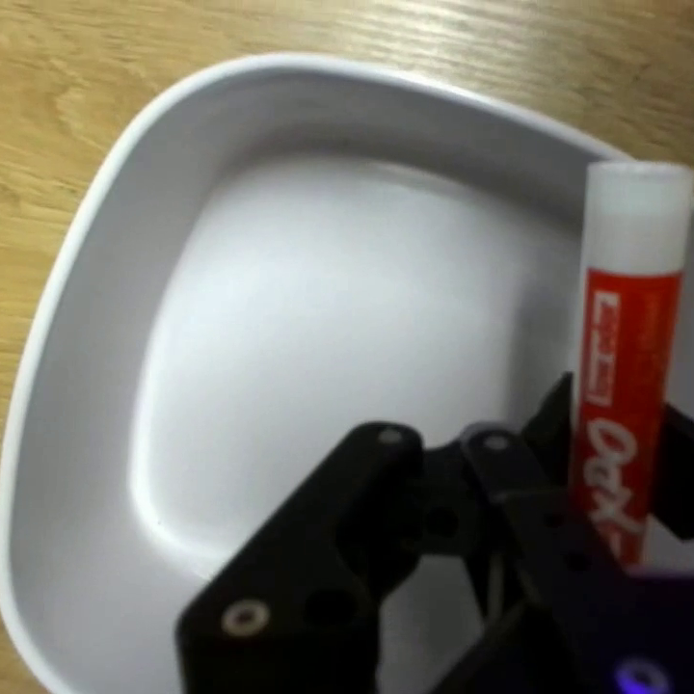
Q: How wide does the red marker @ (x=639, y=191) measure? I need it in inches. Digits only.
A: 0.6
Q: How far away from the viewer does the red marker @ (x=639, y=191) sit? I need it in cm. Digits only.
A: 11.9
